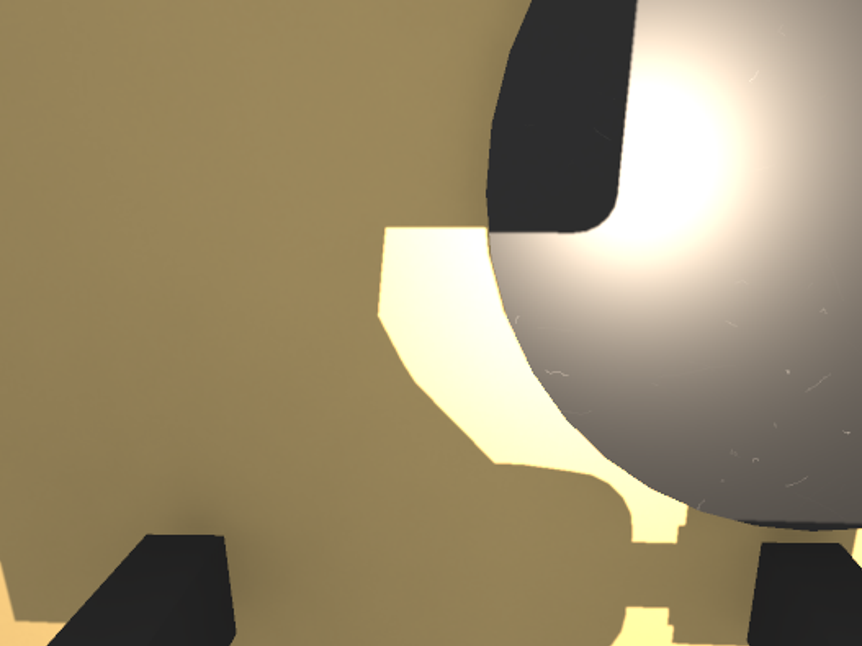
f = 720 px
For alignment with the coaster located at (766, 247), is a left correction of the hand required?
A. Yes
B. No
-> B
